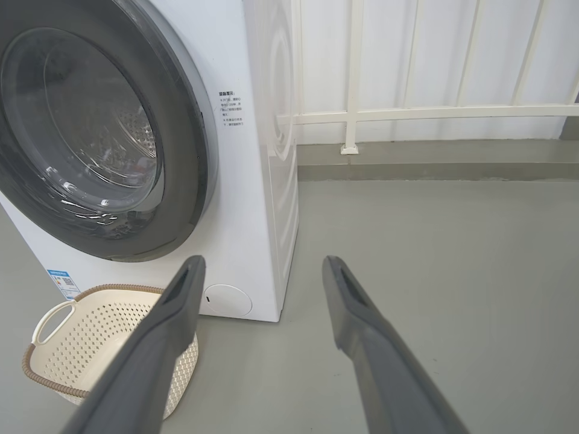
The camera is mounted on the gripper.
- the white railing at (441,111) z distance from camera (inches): 44
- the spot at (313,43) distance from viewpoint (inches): 42
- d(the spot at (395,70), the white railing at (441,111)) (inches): 9
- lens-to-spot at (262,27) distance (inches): 15
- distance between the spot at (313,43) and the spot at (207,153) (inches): 35
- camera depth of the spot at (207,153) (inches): 15
